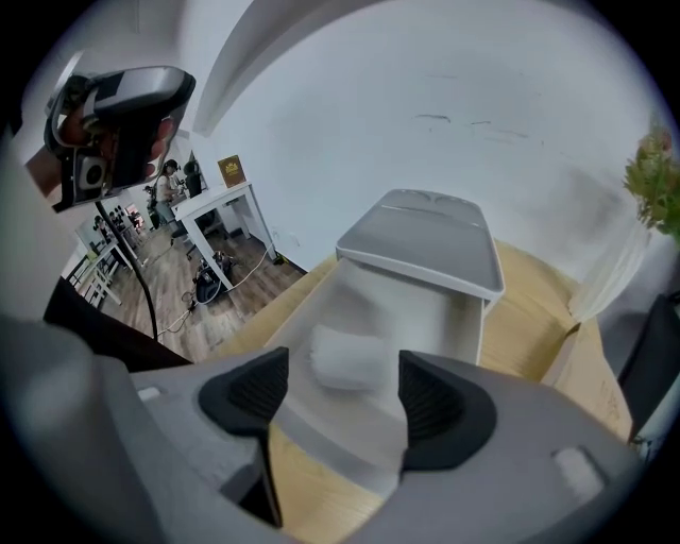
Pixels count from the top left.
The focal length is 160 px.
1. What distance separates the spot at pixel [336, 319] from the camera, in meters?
The camera is 0.192 meters from the spot at pixel [336, 319].
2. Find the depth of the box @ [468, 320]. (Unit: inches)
About 5.9 inches.
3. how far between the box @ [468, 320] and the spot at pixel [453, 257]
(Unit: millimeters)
Approximately 75 millimeters.
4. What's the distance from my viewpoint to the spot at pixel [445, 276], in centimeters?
Close to 13.3 centimeters.
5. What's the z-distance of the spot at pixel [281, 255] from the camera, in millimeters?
Close to 1406 millimeters.
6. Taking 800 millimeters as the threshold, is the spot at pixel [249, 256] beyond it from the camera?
yes
